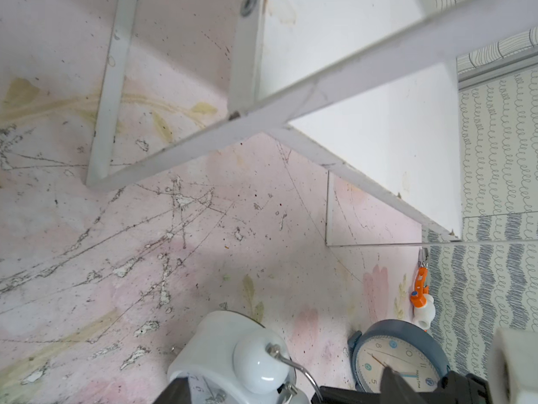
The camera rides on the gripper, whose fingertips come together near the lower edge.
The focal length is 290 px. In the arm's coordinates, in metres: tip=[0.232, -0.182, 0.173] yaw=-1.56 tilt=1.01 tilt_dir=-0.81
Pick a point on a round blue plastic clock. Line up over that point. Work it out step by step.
Round blue plastic clock: pixel (394, 344)
Spot straight below the gripper: (111, 333)
Gap right in the image ≈ 0.320 m
Gap up in the image ≈ -0.051 m
Image right, in the arm's axes = (cos(yaw), sin(yaw)) = (cos(-1.56), sin(-1.56)) = (0.011, -1.000)
Image up, in the arm's axes = (-sin(yaw), cos(yaw)) = (1.000, 0.011)
Move = gap right * image right + gap up * image up = 0.320 * (0.011, -1.000) + (-0.051) * (1.000, 0.011) = (-0.047, -0.321) m
Target = tip + move = (0.232, -0.182) + (-0.047, -0.321) = (0.185, -0.503) m
Distance to move = sqrt((-0.047)^2 + (-0.321)^2) = 0.324 m
Lined up already (within 0.02 m)? 0.324 >= 0.02, so no
